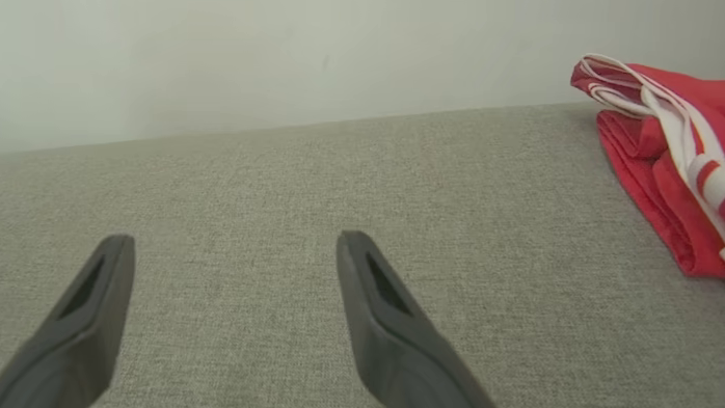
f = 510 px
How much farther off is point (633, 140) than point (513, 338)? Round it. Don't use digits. nine centimetres
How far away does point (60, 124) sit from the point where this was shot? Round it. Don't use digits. fifty-three centimetres
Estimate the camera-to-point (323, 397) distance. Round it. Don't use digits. seventeen centimetres
